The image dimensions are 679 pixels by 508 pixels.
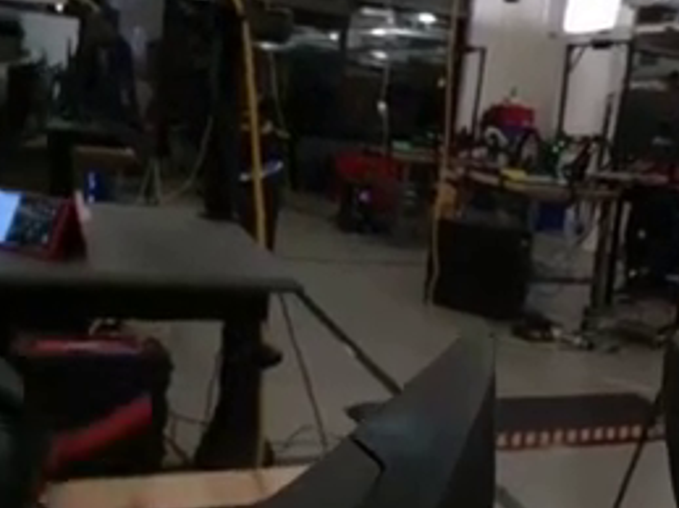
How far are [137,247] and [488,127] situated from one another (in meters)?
4.339

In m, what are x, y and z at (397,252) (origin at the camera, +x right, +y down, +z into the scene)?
(0.422, -0.011, 5.961)

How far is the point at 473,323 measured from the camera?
15.263ft

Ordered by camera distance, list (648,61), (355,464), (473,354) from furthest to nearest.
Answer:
(648,61)
(473,354)
(355,464)

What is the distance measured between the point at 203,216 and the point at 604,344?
338.3cm

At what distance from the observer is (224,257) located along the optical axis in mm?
1245

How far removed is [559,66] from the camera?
17.595 ft

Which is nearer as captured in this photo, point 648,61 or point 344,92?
point 648,61

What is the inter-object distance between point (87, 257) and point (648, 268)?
13.292 ft

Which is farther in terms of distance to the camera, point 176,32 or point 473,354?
point 176,32

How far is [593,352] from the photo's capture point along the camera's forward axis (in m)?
4.322

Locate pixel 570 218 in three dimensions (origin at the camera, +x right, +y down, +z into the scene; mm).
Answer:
(1464, -222, 5231)

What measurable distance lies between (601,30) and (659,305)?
1820 mm

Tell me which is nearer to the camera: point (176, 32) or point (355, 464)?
point (355, 464)

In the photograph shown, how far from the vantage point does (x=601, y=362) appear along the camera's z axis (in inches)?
164.42

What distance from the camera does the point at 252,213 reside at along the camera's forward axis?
1574 mm

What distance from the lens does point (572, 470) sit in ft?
9.531

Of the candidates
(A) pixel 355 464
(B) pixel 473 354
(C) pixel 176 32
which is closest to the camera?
(A) pixel 355 464

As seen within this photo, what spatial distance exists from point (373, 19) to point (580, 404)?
10.283ft

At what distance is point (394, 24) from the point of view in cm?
561.2

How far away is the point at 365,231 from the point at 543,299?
154.8 cm

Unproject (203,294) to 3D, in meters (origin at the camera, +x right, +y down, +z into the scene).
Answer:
(-0.165, 0.050, 1.128)

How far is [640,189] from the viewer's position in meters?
4.368
